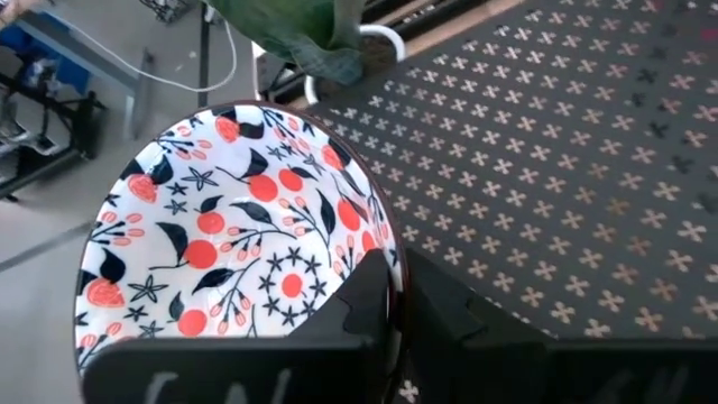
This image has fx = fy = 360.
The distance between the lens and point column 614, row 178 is 13 cm.
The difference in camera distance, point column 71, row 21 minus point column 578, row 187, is 216 cm.
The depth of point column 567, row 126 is 14 cm.
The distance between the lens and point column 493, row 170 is 15 cm.
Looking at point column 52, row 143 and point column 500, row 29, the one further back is point column 52, row 143.
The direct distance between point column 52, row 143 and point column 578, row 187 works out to 295 cm.
